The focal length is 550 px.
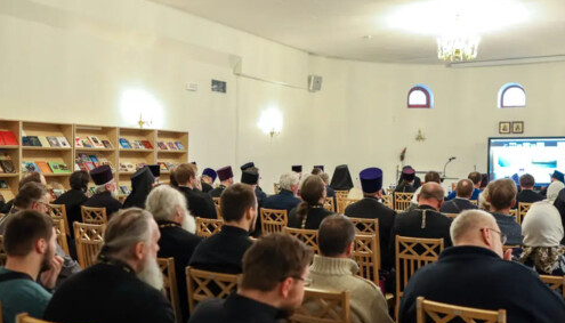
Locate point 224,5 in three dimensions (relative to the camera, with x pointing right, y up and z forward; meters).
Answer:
(-1.03, 2.77, 9.88)

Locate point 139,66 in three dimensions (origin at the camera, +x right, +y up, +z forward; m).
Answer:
(-2.47, 1.64, 9.69)

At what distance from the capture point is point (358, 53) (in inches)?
558

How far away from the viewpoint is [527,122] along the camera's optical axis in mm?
14439

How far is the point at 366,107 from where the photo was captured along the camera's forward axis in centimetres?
1552

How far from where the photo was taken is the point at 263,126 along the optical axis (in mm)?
12722

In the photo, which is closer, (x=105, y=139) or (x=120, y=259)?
(x=120, y=259)

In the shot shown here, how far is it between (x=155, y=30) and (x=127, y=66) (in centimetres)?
88

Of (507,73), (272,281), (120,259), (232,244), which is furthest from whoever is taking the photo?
(507,73)

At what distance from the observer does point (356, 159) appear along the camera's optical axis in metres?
15.6

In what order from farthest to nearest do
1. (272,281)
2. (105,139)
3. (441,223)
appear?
(105,139) > (441,223) > (272,281)

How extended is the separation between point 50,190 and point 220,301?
7087 millimetres

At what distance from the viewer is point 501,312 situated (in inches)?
75.2

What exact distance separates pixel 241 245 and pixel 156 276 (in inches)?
30.5

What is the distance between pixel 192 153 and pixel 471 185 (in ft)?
20.4

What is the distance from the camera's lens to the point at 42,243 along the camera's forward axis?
233 centimetres

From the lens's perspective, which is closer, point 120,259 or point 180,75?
point 120,259

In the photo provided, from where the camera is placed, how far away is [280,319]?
165 centimetres

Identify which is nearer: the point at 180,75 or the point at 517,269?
the point at 517,269

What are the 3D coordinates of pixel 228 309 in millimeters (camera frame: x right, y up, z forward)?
(-157, -437, 1625)

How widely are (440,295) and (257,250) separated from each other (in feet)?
3.07

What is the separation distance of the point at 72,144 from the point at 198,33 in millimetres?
3574

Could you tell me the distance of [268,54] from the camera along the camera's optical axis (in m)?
12.7
